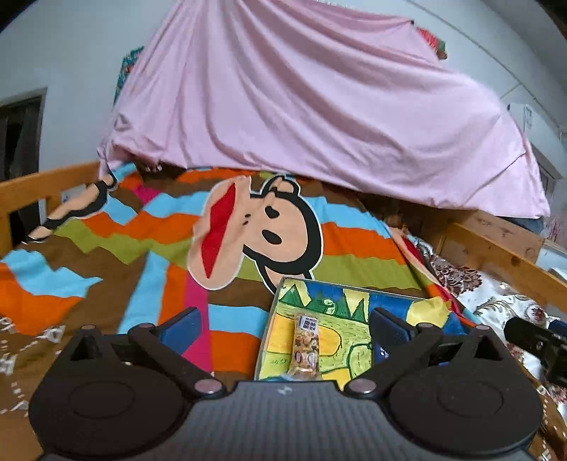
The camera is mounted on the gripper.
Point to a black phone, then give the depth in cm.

Not found.

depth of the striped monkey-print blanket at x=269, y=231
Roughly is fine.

57 centimetres.

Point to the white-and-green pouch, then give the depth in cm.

Not visible.

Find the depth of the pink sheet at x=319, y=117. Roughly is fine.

71 centimetres.

